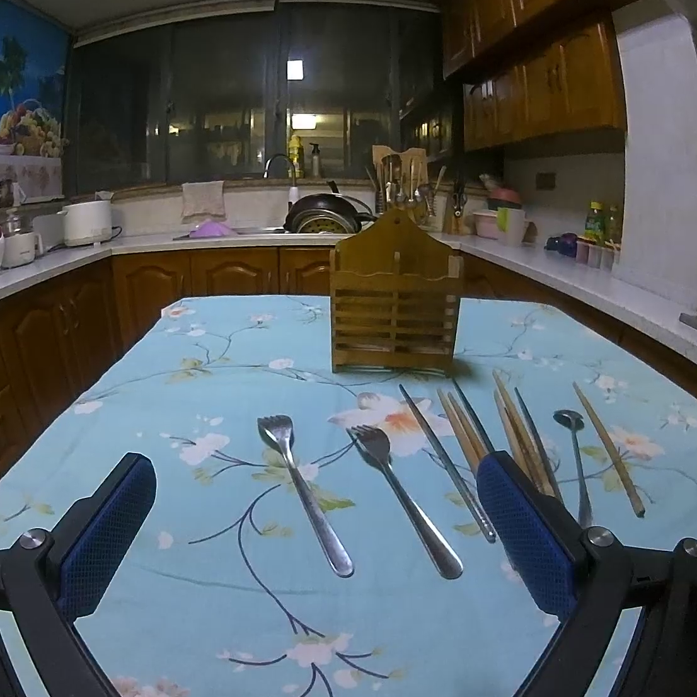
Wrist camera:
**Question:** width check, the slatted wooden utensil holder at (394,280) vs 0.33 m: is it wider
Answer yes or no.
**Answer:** No

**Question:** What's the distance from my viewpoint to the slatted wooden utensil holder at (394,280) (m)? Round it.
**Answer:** 0.41 m

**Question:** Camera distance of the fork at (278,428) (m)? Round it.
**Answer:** 0.33 m

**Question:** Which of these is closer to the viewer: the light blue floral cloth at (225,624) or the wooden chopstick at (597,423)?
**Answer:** The light blue floral cloth

